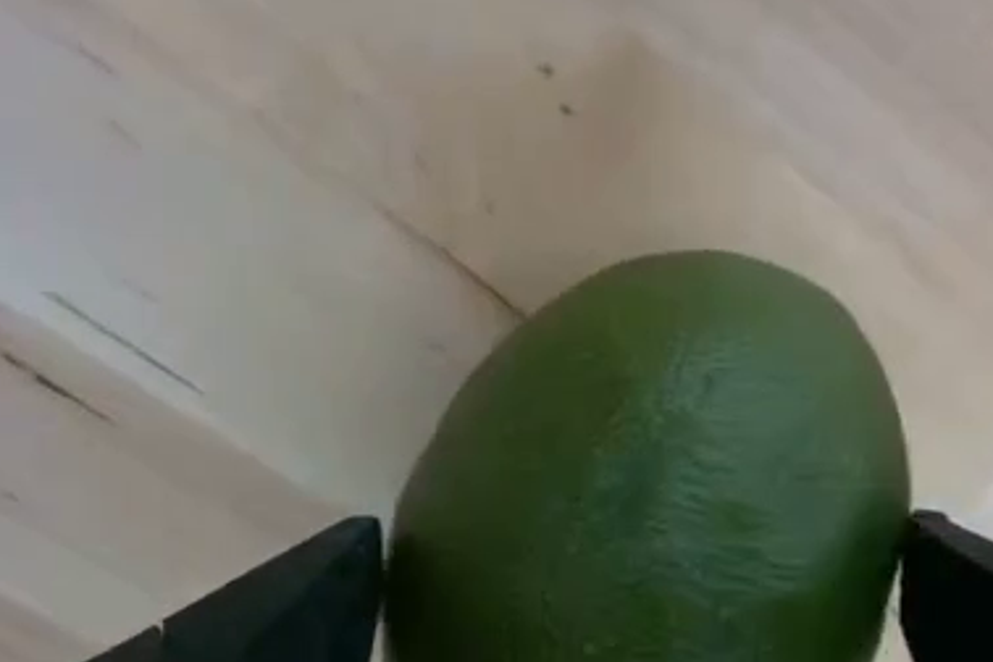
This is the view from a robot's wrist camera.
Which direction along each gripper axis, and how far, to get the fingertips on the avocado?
0.2 cm left, 0.7 cm up, 1.1 cm back
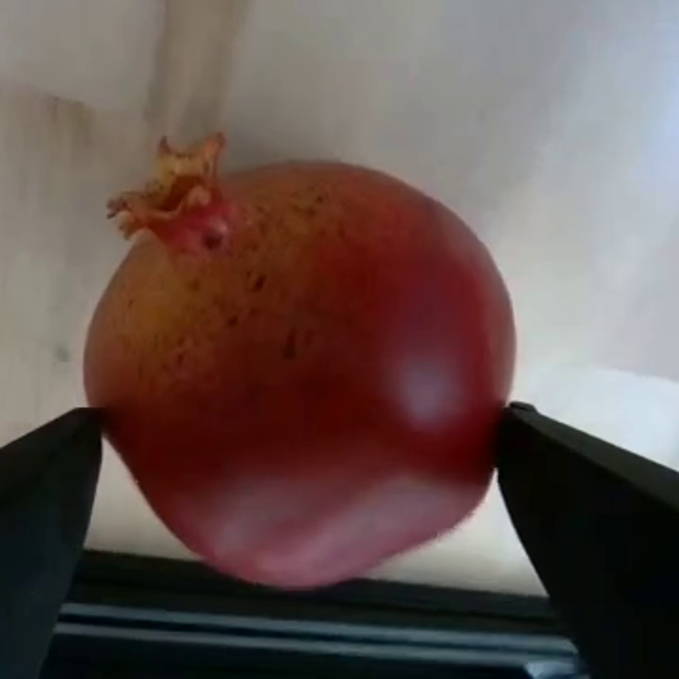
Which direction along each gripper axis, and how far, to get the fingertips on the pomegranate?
0.3 cm left, 1.9 cm up, 1.3 cm back
